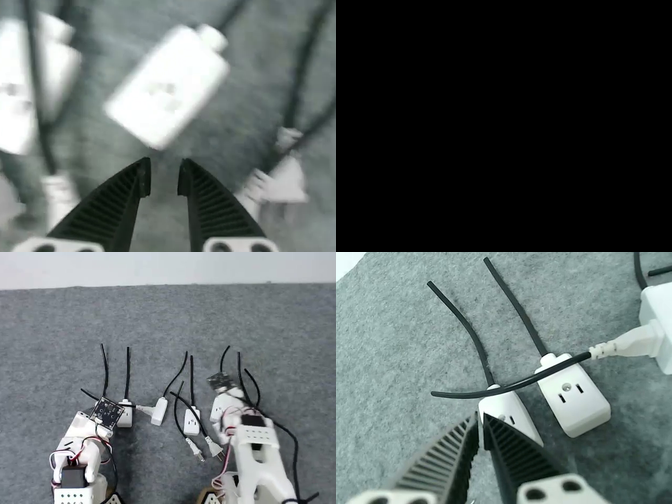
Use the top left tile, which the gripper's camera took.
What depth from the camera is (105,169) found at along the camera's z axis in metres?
0.130

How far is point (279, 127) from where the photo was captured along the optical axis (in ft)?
0.453

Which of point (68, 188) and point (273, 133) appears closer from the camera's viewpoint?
point (68, 188)

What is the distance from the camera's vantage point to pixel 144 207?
0.136 metres

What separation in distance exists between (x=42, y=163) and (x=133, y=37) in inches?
3.09

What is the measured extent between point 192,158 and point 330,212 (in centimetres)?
9.7

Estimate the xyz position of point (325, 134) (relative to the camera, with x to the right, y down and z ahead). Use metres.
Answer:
(0.093, 0.005, 0.143)

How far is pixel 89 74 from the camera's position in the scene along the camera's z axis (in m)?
0.121

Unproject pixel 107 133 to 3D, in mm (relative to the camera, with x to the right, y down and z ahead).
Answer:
(-31, 4, 127)

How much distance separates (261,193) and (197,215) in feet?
0.182

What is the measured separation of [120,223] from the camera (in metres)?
0.087

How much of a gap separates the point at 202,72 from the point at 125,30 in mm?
44

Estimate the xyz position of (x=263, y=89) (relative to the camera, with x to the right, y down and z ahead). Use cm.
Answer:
(5.2, -2.0, 13.3)

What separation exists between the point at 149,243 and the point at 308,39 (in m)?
0.144

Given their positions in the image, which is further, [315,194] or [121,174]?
[315,194]

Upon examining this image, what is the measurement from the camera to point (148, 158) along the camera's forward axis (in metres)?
0.129

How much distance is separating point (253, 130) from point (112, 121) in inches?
3.07

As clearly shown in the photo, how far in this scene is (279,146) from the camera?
0.459ft

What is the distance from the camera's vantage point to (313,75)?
136 mm

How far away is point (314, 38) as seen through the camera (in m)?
0.132
